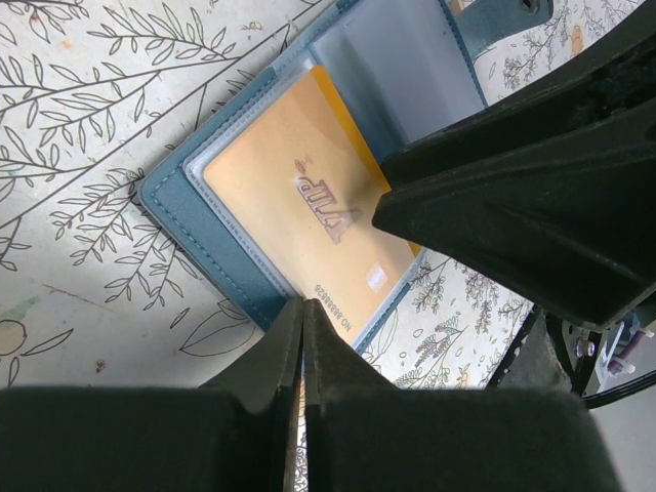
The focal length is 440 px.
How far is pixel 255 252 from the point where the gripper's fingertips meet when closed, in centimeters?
2.7

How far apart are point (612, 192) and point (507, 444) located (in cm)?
11.7

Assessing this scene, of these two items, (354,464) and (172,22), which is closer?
(354,464)

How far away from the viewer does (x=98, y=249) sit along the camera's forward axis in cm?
11.2

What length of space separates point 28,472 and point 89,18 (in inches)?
4.52

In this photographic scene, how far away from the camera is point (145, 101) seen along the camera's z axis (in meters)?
0.118

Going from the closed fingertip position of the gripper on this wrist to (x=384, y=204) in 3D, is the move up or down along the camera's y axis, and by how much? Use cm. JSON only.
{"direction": "up", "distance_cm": 3.4}

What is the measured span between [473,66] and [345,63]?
76mm

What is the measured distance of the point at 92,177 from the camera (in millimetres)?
110

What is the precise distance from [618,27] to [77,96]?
0.526 ft

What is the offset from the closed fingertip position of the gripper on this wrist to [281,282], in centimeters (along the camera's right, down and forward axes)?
(-0.7, -0.9, -0.7)

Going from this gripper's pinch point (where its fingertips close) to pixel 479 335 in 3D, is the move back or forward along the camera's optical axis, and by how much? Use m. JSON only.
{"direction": "forward", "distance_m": 0.087}

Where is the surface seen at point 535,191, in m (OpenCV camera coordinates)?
(0.059, -0.016, 0.128)

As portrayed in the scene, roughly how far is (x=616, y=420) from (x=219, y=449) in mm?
461

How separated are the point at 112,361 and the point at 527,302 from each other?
0.774 feet

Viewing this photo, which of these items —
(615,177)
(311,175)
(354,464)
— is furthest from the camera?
(311,175)

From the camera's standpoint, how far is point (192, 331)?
0.426ft

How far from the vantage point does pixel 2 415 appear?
0.102 feet

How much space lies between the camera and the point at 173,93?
0.123 meters

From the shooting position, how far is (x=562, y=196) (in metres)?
0.128

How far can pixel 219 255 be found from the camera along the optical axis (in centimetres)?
12.9

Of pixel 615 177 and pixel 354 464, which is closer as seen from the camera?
pixel 354 464

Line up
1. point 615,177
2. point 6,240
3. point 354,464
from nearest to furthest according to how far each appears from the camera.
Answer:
point 354,464 → point 6,240 → point 615,177

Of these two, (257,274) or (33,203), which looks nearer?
(33,203)

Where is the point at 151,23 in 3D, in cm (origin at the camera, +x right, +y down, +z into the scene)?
(-4.8, -6.1, 11.8)

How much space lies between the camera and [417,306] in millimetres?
200

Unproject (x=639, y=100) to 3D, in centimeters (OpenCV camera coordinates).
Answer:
(9.5, -4.4, 13.8)
